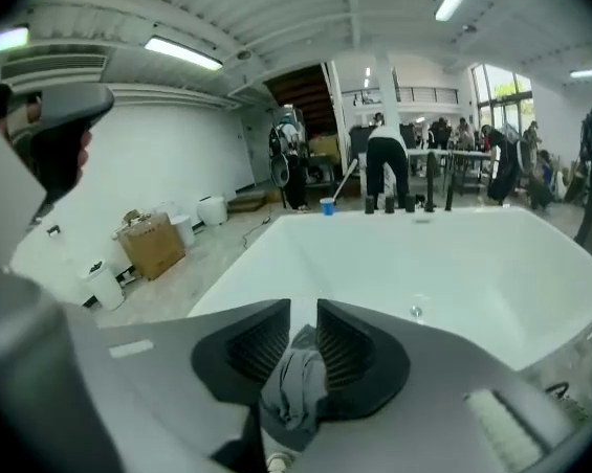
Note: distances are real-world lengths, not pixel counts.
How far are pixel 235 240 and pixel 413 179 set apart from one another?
333.3 cm

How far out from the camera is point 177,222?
2.000 metres

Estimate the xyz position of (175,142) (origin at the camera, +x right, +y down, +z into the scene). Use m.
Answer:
(-2.184, -1.609, 2.169)

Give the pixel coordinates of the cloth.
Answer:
[296,381]

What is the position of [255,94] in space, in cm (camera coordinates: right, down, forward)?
(-102.6, -332.0, 286.0)

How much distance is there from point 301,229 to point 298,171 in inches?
64.94

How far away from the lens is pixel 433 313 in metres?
0.588

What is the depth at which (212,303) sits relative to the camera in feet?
1.413

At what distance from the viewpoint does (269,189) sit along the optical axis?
135.46 inches

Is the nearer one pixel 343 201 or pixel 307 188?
pixel 343 201

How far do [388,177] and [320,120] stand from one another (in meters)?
2.828

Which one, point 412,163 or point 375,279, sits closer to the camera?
point 375,279

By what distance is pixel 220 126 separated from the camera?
9.887 ft

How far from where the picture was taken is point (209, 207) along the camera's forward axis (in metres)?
2.625

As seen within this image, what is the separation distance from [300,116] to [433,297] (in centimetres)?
352.8

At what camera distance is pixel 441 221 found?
56.0 cm

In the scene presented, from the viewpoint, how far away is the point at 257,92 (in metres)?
2.782

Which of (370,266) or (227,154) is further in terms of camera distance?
(227,154)
